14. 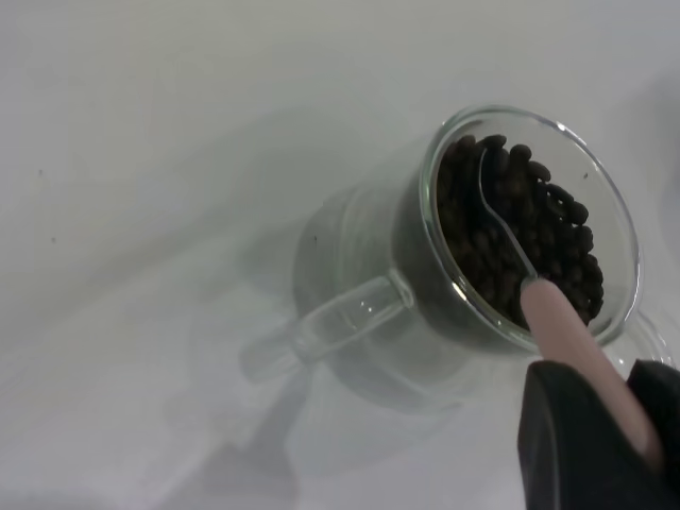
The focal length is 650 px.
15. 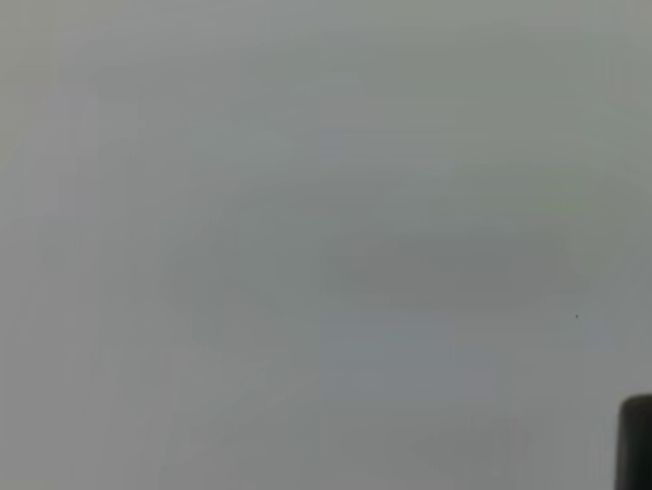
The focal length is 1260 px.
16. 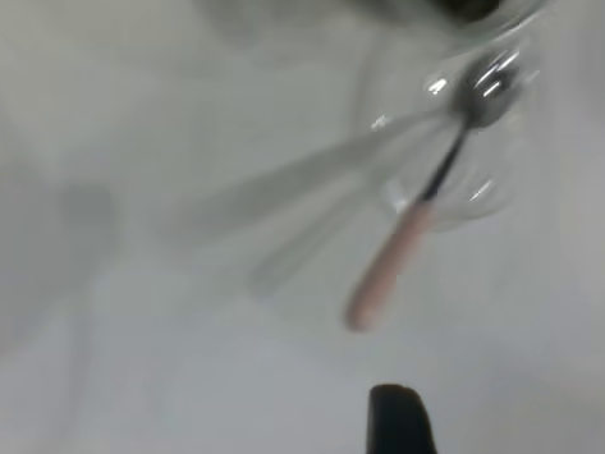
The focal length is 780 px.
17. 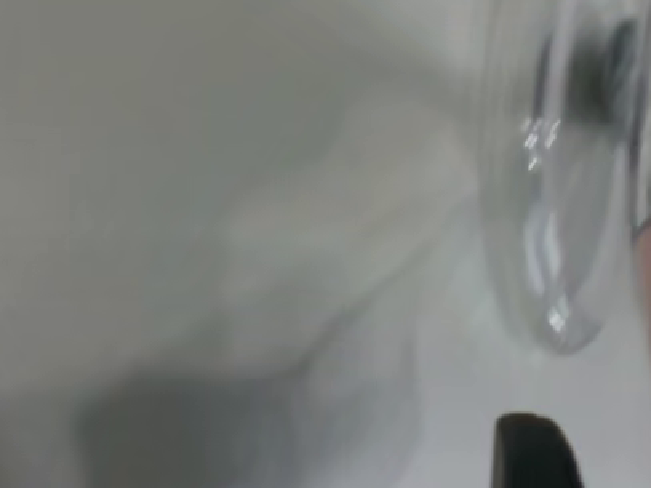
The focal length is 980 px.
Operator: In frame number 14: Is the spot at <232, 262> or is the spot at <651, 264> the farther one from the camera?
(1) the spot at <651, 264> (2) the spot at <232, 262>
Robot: (1) the spot at <651, 264>
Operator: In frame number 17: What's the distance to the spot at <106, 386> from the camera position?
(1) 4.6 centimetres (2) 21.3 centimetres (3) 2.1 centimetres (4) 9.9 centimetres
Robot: (4) 9.9 centimetres
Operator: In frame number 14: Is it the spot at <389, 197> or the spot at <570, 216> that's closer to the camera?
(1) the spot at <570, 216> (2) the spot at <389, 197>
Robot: (1) the spot at <570, 216>
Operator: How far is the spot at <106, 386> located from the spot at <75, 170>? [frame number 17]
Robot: 2.2 centimetres
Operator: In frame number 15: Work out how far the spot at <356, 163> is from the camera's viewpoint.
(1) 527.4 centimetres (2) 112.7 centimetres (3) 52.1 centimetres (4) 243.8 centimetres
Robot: (3) 52.1 centimetres
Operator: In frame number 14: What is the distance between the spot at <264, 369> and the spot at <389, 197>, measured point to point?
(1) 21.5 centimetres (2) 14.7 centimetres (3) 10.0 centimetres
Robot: (3) 10.0 centimetres
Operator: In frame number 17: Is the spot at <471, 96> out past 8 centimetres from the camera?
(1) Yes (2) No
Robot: (1) Yes
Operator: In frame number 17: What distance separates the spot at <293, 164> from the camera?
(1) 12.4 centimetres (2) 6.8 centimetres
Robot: (1) 12.4 centimetres
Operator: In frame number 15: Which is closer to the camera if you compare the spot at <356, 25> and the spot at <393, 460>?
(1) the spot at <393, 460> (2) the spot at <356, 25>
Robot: (1) the spot at <393, 460>
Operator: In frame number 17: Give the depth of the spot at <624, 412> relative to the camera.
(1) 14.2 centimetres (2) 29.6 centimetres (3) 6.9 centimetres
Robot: (2) 29.6 centimetres
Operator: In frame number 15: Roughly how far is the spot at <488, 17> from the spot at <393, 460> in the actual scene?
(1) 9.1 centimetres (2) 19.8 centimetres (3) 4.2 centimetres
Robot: (2) 19.8 centimetres
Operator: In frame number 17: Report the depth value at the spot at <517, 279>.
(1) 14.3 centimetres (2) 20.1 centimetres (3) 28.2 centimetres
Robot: (2) 20.1 centimetres
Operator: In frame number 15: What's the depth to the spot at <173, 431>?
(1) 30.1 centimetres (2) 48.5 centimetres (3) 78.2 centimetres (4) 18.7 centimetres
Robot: (2) 48.5 centimetres
